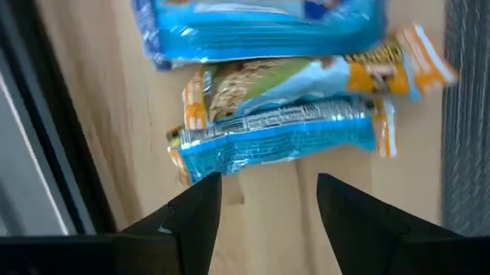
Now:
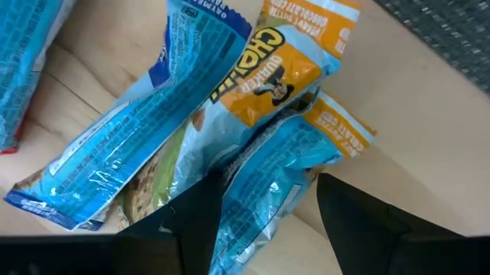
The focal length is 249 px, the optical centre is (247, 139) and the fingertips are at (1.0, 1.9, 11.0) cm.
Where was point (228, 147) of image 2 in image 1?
[318, 92]
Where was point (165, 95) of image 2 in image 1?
[318, 32]
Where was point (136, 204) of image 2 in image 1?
[231, 80]
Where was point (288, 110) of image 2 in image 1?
[363, 102]
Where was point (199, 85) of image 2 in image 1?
[339, 43]
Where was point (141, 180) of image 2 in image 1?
[247, 68]
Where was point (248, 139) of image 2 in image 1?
[331, 96]
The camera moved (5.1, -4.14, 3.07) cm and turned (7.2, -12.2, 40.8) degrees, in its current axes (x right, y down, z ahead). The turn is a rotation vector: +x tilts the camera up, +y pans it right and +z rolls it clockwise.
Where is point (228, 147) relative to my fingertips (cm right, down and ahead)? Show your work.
Match in image 1: (318, 92)
Lens distortion: small
Without the rotation = (318, 92) rotated by (-7.2, 12.2, -40.8) degrees = (331, 65)
Parallax in x = 331 - 228 = 103 px
Pixels from centre = 331 - 247 = 84 px
Depth = (focal length * move right - pixels from centre * move ahead) / parallax = (249 * 5.1 - 84 * 3.07) / 103 = (1269.9 - 257.88) / 103 = 1012.02 / 103 = 9.8 cm
Right of the camera = (x - centre x) * depth / focal length = (228 - 247) * 9.8 / 249 = -0.7 cm
Down from the camera = (y - centre y) * depth / focal length = (147 - 139) * 9.8 / 249 = 0.3 cm
Offset = (right, down, depth) - fingertips = (-0.7, 0.3, 9.8) - (1.0, 1.9, 11.0) = (-1.7, -1.6, -1.2) cm
Would closing now pinch that exact spot? no
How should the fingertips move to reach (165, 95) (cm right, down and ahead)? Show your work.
Match in image 1: (318, 32)
Lens distortion: small
Without the rotation = (318, 32) rotated by (-7.2, 12.2, -40.8) degrees = (290, 23)
Parallax in x = 290 - 165 = 125 px
Pixels from centre = 290 - 247 = 43 px
Depth = (focal length * move right - pixels from centre * move ahead) / parallax = (249 * 5.1 - 43 * 3.07) / 125 = (1269.9 - 132.01) / 125 = 1137.89 / 125 = 9.1 cm
Right of the camera = (x - centre x) * depth / focal length = (165 - 247) * 9.1 / 249 = -3.0 cm
Down from the camera = (y - centre y) * depth / focal length = (95 - 139) * 9.1 / 249 = -1.6 cm
Offset = (right, down, depth) - fingertips = (-3.0, -1.6, 9.1) - (1.0, 1.9, 11.0) = (-4.0, -3.5, -1.9) cm
Would closing now pinch that exact spot? no
